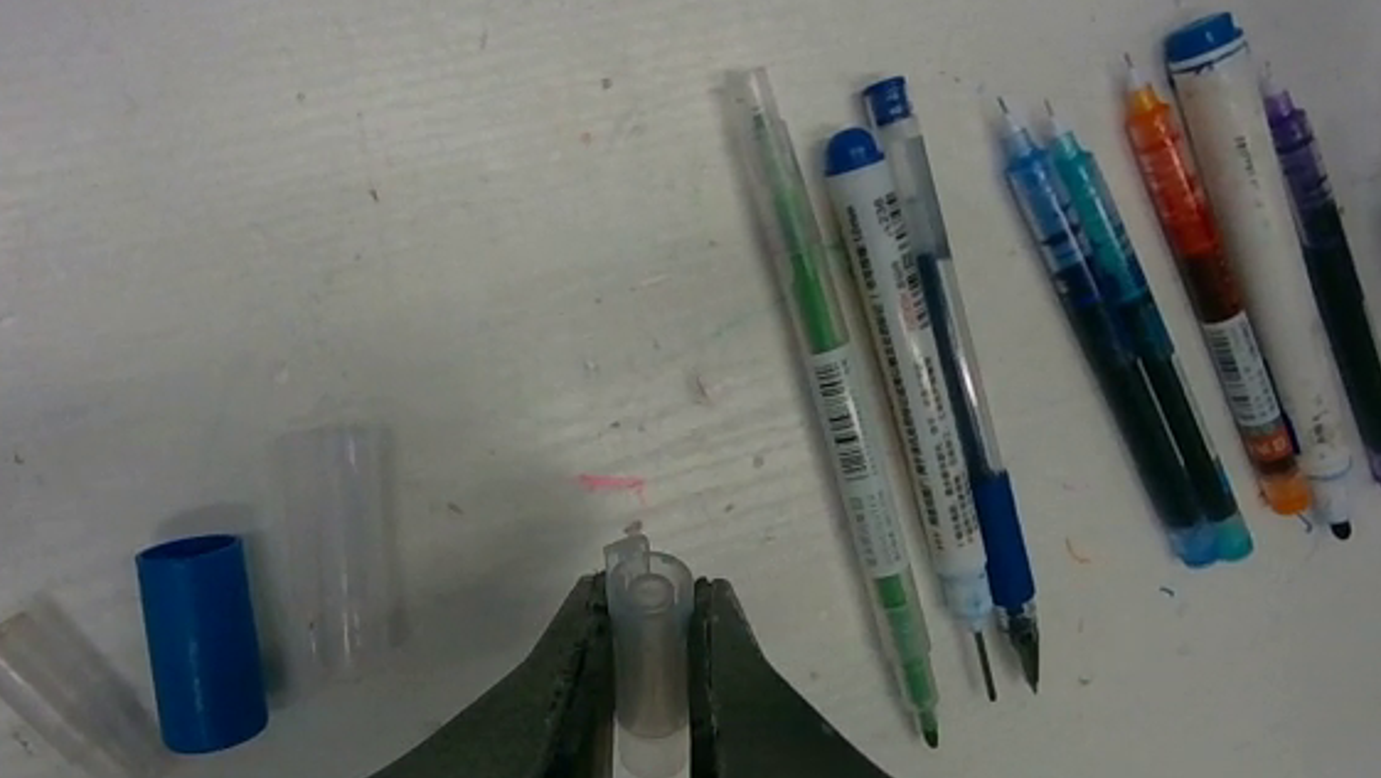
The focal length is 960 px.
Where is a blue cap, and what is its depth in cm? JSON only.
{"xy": [200, 624], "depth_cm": 14.2}
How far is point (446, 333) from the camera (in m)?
0.16
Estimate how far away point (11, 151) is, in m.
0.14
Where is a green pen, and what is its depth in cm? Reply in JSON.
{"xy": [774, 178], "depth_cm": 17.6}
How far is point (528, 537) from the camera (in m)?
0.17
